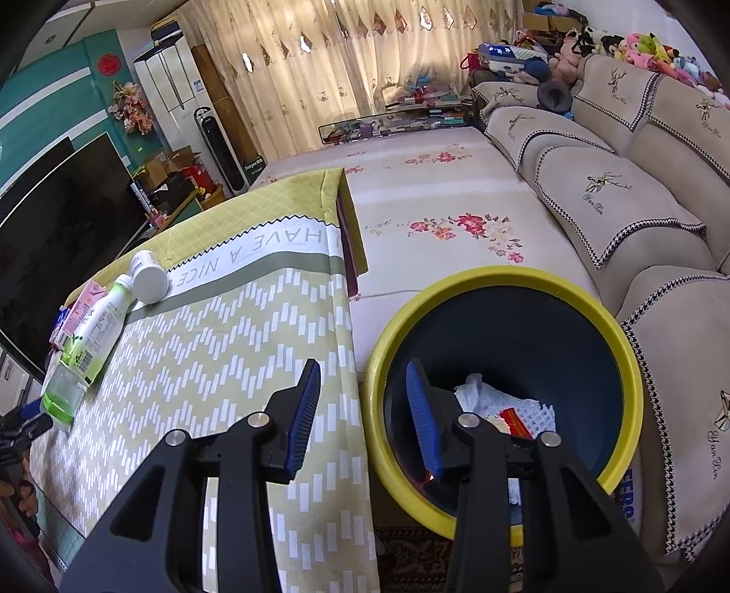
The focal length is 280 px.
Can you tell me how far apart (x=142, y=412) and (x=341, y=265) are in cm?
22.2

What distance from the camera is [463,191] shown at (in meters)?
1.19

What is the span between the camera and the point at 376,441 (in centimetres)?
17.0

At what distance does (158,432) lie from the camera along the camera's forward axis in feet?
0.51

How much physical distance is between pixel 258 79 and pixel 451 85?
1765 millimetres

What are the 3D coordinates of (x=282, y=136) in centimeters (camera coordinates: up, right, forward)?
(159.2, -78.6, 234.1)

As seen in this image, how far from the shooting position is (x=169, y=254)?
310mm

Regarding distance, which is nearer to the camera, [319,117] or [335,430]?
[335,430]

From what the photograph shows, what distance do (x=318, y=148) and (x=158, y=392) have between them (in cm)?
272.2

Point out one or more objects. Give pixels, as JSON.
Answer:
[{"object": "red wrapper", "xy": [515, 421]}]

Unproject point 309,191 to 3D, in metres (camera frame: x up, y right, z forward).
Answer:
(0.127, -0.063, 0.313)

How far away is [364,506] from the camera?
11.4 cm

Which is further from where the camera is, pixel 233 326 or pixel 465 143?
pixel 465 143

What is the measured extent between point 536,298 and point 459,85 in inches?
101.59

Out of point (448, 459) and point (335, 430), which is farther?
point (335, 430)

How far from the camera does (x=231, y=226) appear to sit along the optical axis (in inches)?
11.58

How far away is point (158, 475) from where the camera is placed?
0.05 m

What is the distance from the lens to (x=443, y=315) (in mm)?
252
